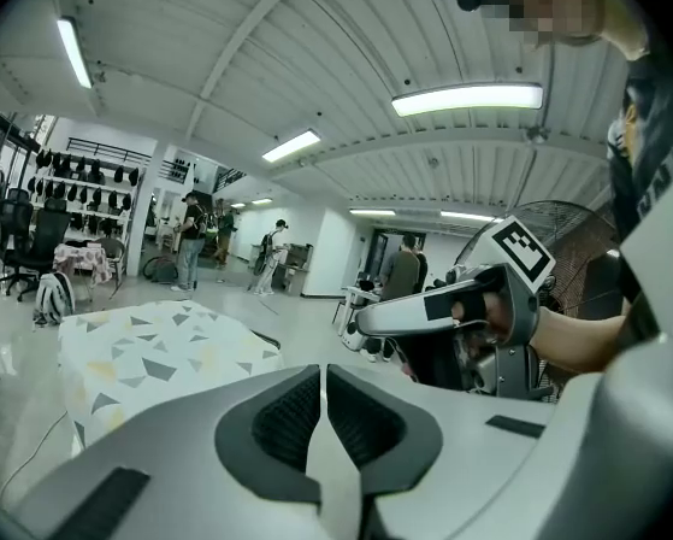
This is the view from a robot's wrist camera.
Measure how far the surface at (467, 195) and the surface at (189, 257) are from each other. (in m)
approximately 5.105 m
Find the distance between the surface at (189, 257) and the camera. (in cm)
approximately 249.6 cm
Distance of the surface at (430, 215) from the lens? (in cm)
approximately 427.3 cm
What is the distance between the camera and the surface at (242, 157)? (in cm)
approximately 341.4 cm
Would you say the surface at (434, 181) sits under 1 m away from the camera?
no
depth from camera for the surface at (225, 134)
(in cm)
approximately 254.7 cm
